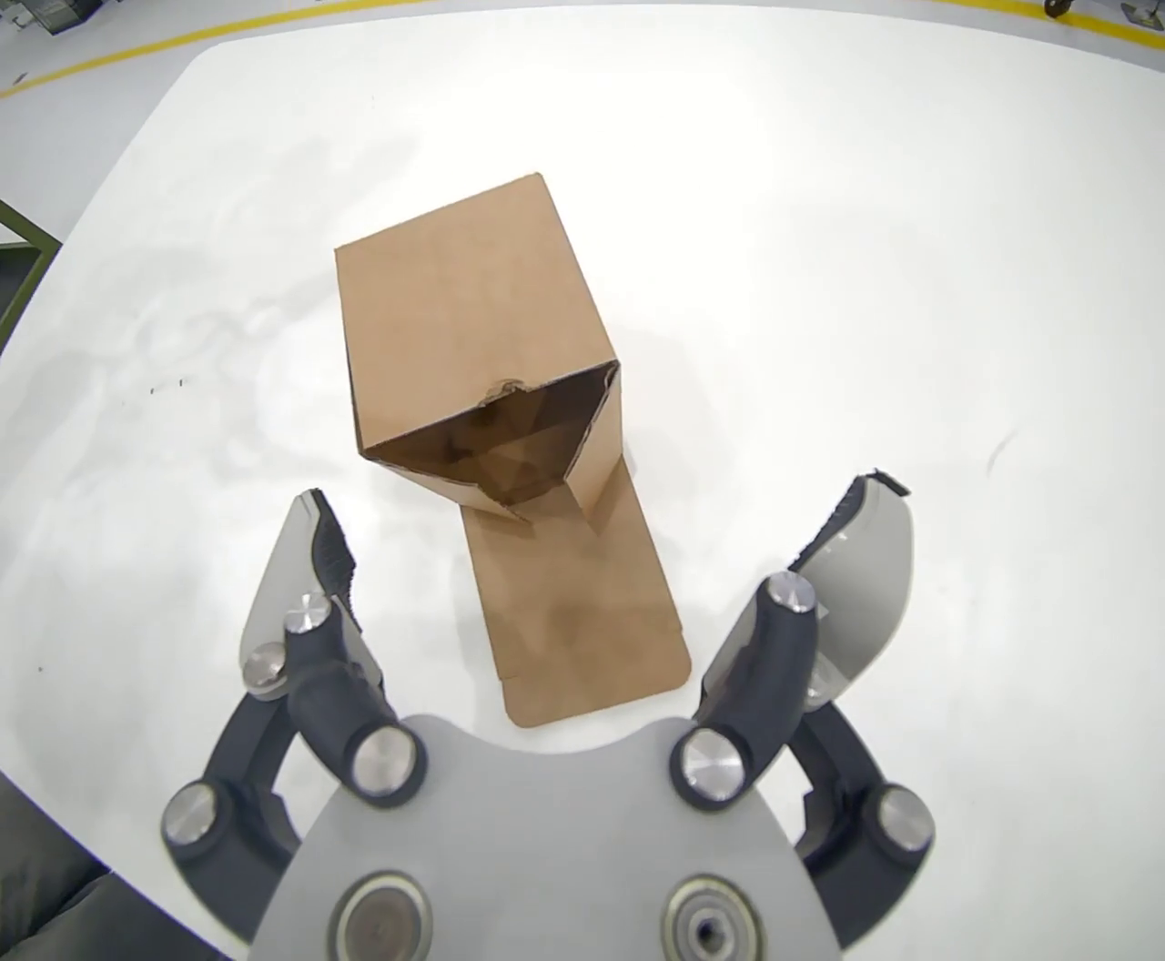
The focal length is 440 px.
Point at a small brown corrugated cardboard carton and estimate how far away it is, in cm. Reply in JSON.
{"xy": [483, 365], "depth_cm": 13.0}
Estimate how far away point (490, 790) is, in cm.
5.6
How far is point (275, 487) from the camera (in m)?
0.23
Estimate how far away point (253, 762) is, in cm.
7.2
